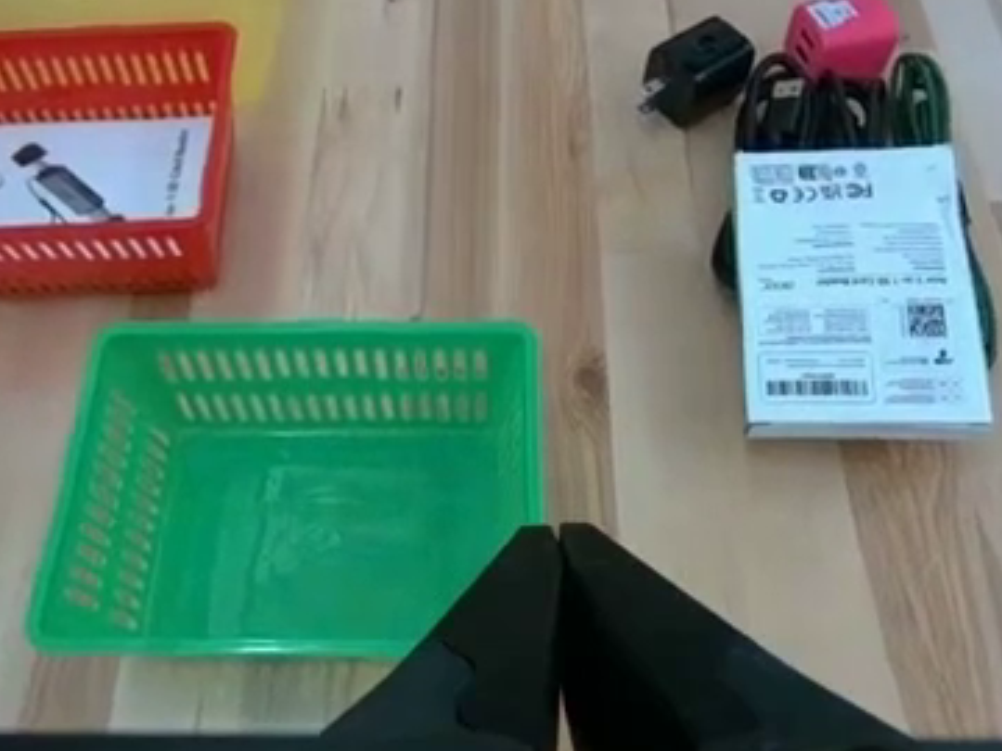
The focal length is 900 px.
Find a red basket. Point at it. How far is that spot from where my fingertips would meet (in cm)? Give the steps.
Where the fingertips would meet: pixel (566, 567), depth ~ 11.0 cm
Red basket: pixel (146, 70), depth ~ 38.5 cm
Forward = object depth - fingertip depth = 38.5 - 11.0 = 27.5 cm
Right of the fingertips ~ -15.5 cm
Down from the fingertips ~ -16.5 cm
Distance = sqrt(forward**2 + right**2 + down**2) = sqrt(27.5**2 + (-15.5)**2 + (-16.5)**2) = 35.6 cm
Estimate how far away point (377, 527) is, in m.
0.33
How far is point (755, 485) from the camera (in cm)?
34.1
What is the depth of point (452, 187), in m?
0.41
